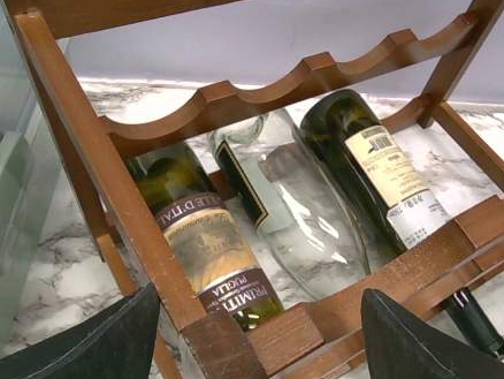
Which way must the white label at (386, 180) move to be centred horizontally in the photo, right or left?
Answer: Left
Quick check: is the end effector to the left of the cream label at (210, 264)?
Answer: No
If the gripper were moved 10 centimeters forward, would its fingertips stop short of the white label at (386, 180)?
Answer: Yes
